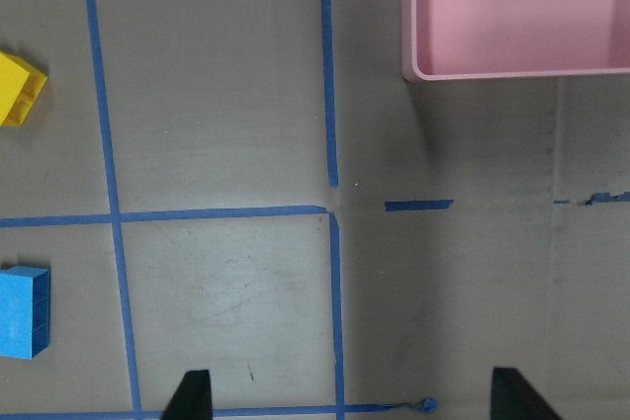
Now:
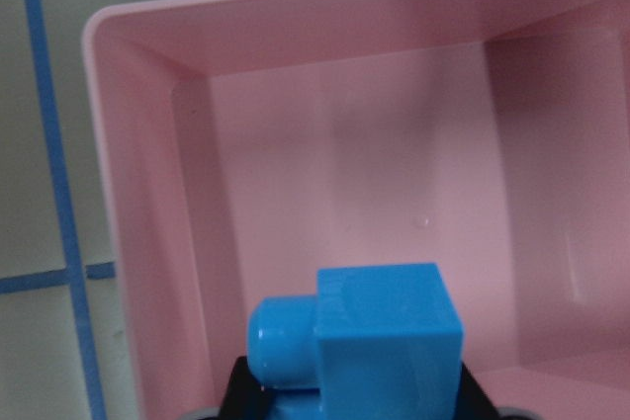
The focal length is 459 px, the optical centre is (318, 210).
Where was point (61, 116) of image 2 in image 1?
out of view
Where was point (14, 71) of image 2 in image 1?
out of view
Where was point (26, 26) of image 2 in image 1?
out of view
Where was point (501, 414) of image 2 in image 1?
on the gripper
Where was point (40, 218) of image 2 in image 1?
out of view
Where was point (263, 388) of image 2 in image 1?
moved
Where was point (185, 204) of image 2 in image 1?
out of view
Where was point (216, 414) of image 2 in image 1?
on the gripper
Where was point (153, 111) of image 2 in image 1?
out of view
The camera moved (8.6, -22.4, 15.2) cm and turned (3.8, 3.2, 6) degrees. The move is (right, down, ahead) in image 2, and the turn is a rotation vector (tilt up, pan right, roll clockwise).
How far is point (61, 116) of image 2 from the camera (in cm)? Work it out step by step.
Match in image 1: out of view, so can't triangulate
Depth by eye ≈ 30.0 cm
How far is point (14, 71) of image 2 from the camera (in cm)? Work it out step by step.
Match in image 1: out of view, so can't triangulate
Depth by eye ≈ 30.3 cm
